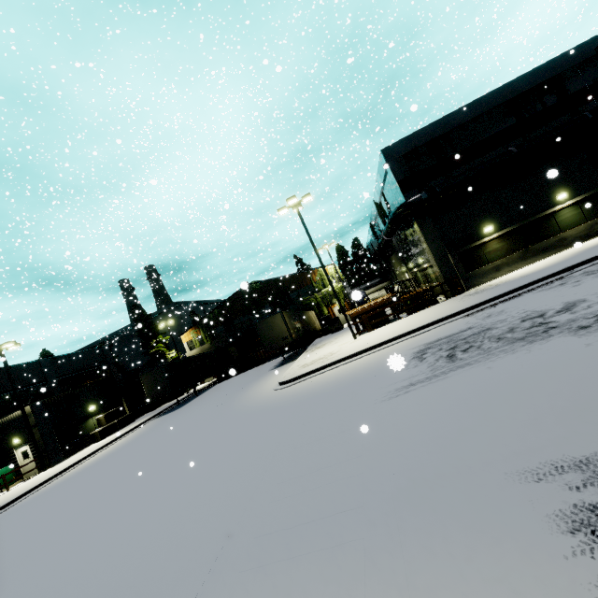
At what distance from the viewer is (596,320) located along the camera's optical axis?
7.13 metres

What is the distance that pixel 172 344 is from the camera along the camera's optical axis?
6081 centimetres

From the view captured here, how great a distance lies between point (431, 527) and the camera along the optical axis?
3.55m

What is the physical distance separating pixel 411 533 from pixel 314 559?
4.25 ft

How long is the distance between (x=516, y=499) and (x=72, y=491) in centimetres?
1706

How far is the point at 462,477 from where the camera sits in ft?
13.4

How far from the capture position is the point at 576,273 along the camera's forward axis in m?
12.4

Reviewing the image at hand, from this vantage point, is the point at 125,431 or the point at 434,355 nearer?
the point at 434,355

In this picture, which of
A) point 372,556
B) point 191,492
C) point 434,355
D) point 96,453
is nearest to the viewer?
point 372,556

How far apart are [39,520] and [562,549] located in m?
15.7

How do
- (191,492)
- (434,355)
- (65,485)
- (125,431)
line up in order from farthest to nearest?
(125,431) > (65,485) > (434,355) > (191,492)

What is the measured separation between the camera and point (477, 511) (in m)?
3.48

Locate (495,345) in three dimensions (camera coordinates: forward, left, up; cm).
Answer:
(843, -555, -130)

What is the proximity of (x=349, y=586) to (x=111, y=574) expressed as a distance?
5006 mm

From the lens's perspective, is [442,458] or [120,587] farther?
[120,587]

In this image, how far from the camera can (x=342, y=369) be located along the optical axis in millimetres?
13742

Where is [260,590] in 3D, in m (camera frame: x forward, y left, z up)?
(3.74, 0.49, -3.64)

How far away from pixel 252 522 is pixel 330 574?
212cm

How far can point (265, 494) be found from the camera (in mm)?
5914

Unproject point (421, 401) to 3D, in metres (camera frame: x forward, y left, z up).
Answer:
(6.98, -2.87, -2.39)

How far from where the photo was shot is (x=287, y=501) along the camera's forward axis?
17.6 feet

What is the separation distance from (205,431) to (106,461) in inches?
314

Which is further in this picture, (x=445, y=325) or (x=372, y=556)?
(x=445, y=325)
